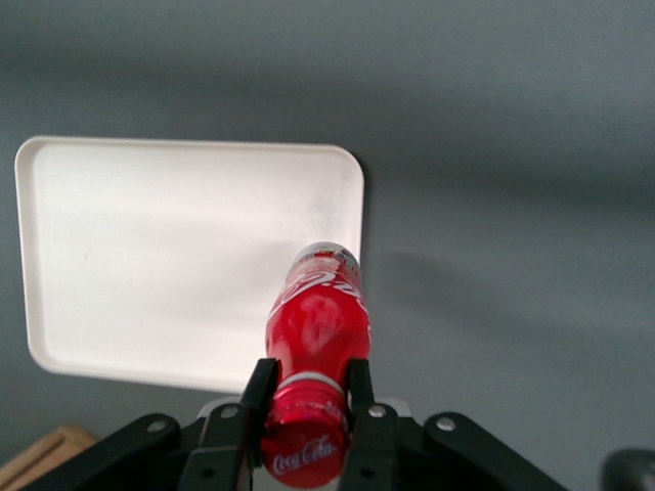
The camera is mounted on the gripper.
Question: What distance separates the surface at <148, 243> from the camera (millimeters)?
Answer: around 426 mm

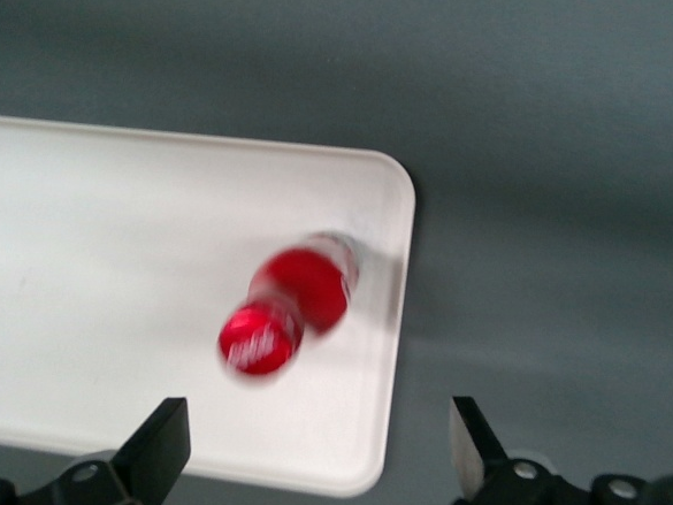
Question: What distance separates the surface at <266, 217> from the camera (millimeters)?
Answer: around 345 mm

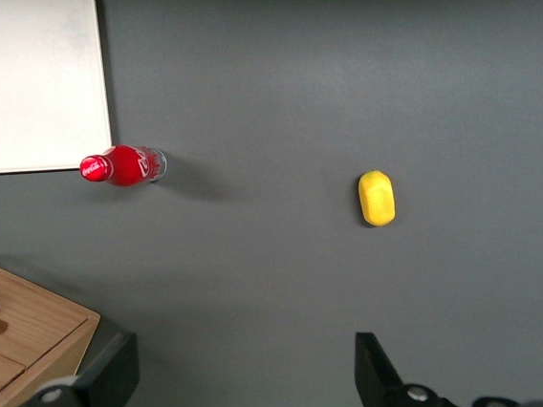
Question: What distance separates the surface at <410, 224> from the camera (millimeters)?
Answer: around 578 mm

